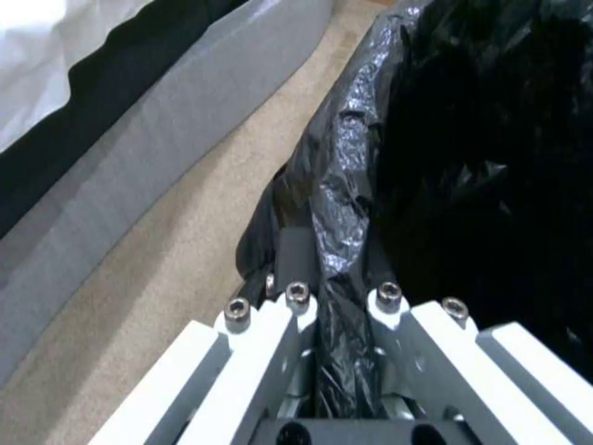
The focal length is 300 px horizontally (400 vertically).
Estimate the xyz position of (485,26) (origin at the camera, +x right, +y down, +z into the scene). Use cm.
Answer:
(10.4, -8.0, 16.4)

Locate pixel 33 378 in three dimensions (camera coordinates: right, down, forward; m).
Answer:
(-0.395, 0.177, 0.443)

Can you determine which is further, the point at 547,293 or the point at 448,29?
the point at 547,293

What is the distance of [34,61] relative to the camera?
282 mm

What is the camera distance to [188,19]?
53.5cm

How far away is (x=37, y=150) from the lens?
347 millimetres

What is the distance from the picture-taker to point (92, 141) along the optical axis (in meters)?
0.422

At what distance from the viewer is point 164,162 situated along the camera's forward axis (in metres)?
0.589

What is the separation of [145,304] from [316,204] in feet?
1.596

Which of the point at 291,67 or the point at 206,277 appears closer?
the point at 206,277

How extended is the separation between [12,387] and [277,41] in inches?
27.74

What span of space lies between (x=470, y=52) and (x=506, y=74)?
2.4 centimetres

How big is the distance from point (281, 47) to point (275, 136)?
182 mm

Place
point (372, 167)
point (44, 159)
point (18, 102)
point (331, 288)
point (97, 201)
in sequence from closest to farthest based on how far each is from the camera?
point (331, 288) → point (372, 167) → point (18, 102) → point (44, 159) → point (97, 201)

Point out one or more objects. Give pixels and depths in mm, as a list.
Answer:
- black bag (346, 204): 112 mm

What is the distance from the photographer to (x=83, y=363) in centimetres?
45.7

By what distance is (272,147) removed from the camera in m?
0.706

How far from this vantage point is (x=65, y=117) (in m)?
0.368
